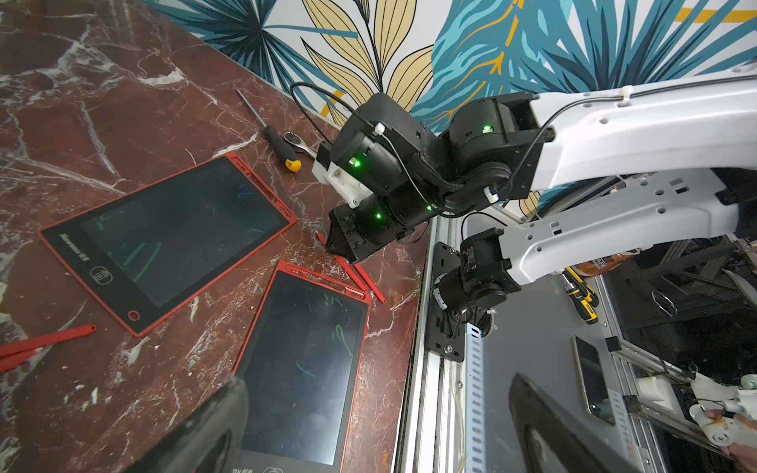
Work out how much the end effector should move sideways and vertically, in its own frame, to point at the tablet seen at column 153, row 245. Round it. left: 26 centimeters / down: 6 centimeters
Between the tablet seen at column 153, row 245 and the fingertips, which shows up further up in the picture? the tablet seen at column 153, row 245
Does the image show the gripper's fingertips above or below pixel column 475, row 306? below
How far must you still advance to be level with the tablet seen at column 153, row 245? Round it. about 21 centimeters
